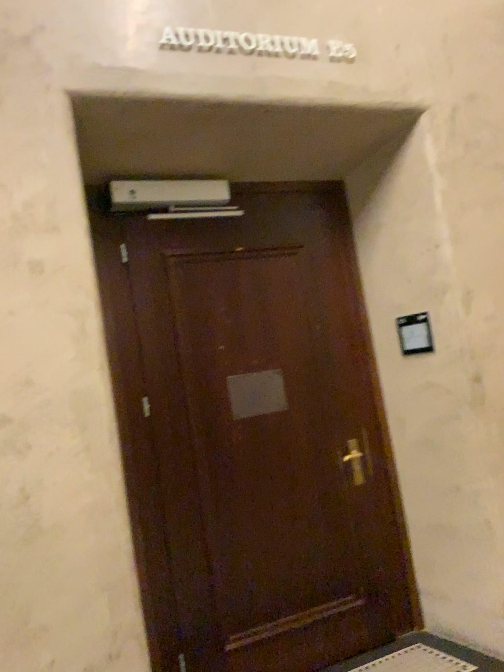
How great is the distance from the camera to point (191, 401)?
276 cm

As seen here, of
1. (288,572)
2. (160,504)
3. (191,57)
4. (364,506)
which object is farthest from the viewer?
(364,506)

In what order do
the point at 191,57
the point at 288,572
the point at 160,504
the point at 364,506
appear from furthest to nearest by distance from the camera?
the point at 364,506 → the point at 288,572 → the point at 160,504 → the point at 191,57

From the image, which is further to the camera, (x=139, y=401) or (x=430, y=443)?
(x=430, y=443)

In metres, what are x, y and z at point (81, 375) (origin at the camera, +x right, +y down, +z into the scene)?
(-0.62, 0.15, 2.02)

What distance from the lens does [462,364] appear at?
275 centimetres

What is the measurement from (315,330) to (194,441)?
879mm

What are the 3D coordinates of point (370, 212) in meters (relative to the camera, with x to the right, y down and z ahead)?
(0.65, -0.67, 3.11)

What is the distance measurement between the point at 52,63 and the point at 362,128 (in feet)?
4.77

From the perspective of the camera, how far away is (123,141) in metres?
2.45

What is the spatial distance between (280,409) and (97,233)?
4.18 ft

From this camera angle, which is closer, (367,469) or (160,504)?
(160,504)

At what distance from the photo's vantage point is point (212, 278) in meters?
2.88

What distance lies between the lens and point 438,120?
279 cm

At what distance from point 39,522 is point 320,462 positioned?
152cm

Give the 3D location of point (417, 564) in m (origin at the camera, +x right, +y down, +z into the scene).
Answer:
(0.89, 1.25, 3.06)

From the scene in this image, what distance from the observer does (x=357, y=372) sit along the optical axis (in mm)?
3139

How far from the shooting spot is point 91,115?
2.24 meters

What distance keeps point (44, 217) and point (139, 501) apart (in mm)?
1364

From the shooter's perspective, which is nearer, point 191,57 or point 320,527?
point 191,57

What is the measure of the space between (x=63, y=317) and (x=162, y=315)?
78cm

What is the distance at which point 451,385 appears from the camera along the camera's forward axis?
2801 millimetres

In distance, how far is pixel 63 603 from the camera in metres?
1.92
